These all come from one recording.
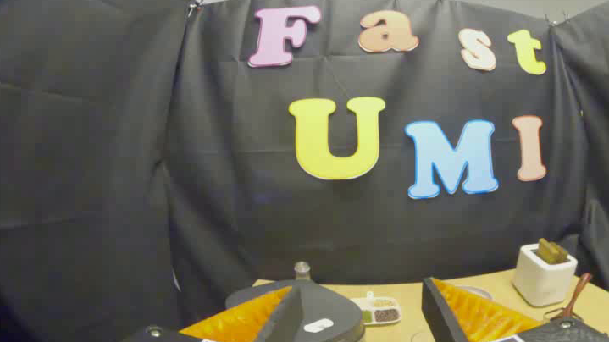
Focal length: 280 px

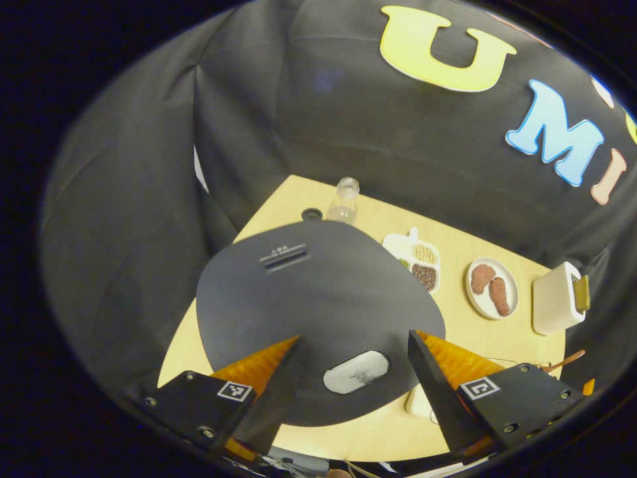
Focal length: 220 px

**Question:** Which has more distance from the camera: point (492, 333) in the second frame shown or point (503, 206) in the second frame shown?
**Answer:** point (503, 206) in the second frame shown

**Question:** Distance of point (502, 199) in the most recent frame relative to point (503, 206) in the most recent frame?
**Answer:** 4 cm

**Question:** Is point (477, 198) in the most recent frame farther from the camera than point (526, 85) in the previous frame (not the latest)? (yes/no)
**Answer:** no

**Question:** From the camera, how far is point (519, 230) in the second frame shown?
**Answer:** 53 cm

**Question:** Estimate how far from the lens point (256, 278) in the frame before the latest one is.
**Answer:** 104 cm

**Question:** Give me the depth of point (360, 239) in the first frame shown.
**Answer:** 95 cm

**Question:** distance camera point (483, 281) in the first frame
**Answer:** 75 cm

